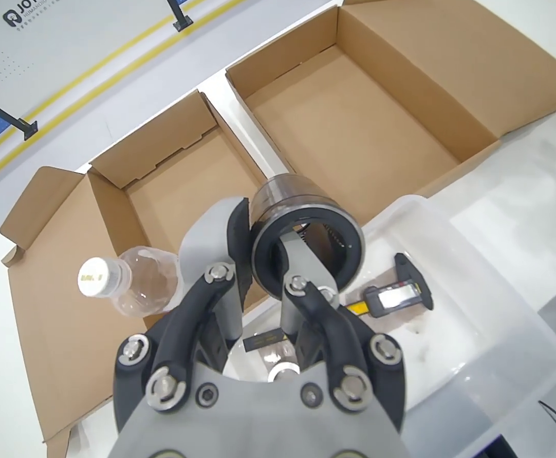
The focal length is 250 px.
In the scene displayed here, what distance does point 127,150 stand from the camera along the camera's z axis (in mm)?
367

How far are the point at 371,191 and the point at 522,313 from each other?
0.206 m

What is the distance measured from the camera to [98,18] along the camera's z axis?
57.88 inches

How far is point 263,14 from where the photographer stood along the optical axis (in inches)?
65.89

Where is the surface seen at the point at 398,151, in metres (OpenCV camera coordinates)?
(0.176, -0.113, 0.358)

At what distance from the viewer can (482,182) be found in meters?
0.330

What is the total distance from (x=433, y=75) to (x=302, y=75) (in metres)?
0.207

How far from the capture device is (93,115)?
1.642 m

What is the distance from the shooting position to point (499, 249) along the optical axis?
306 mm

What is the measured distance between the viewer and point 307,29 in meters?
0.376

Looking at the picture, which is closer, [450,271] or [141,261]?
[141,261]

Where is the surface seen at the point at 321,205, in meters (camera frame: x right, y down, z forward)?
(0.020, -0.011, 0.112)

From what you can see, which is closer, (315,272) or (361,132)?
(315,272)

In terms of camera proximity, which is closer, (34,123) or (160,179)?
(160,179)

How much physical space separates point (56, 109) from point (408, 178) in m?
2.539

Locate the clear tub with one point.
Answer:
(495, 307)

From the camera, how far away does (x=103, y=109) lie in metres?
1.645

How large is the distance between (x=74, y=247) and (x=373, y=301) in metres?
0.427
